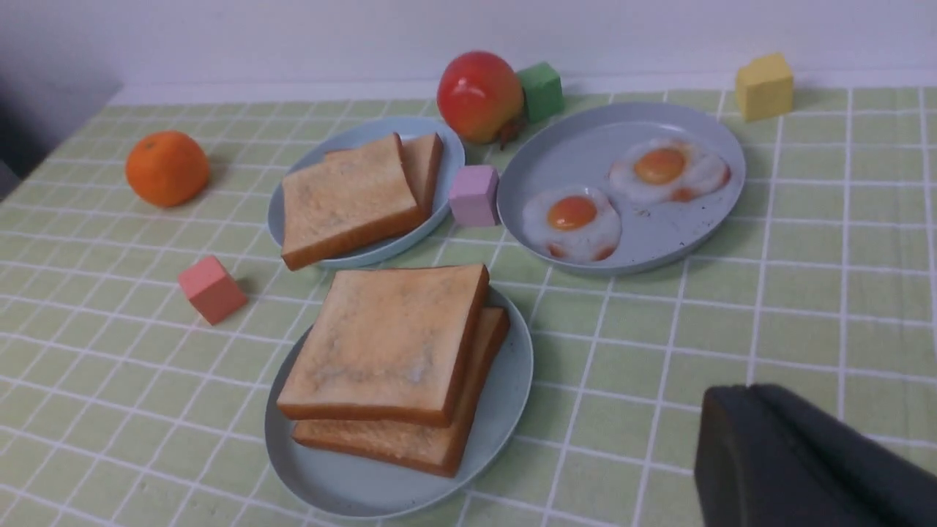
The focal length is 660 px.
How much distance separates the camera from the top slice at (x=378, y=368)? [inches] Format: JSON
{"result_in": 16.3}
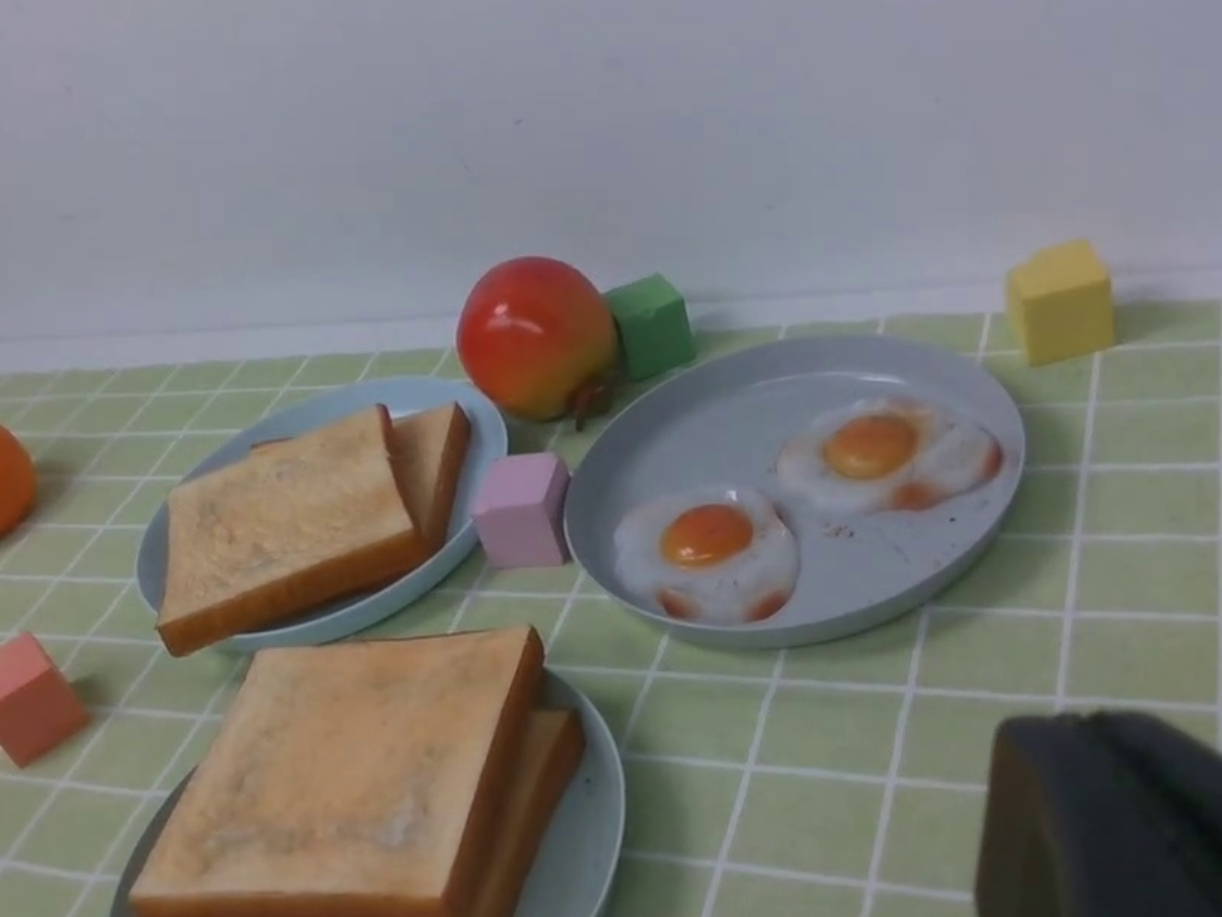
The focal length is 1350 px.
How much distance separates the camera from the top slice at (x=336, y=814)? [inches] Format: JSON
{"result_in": 17.4}
